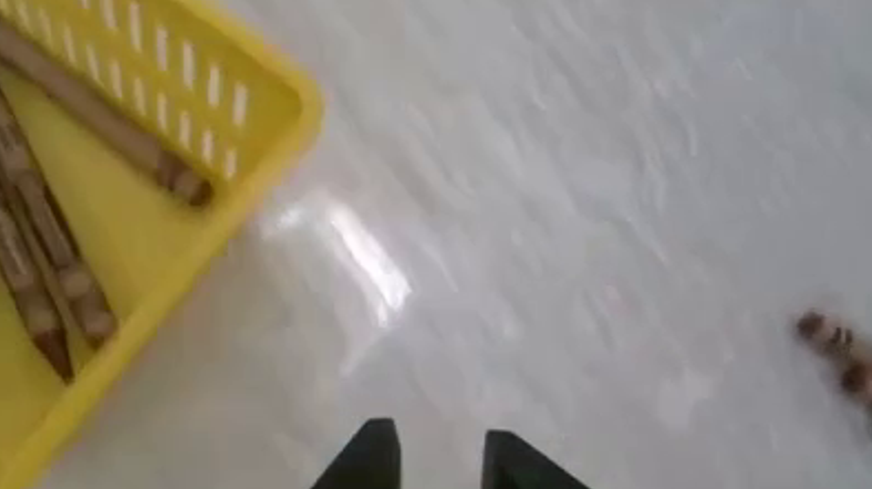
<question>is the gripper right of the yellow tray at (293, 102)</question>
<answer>yes</answer>
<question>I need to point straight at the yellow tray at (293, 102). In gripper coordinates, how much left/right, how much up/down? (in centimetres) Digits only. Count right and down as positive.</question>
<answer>-2.8, -5.0</answer>
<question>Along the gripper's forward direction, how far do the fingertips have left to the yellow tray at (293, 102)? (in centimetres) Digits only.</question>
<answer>5.6</answer>
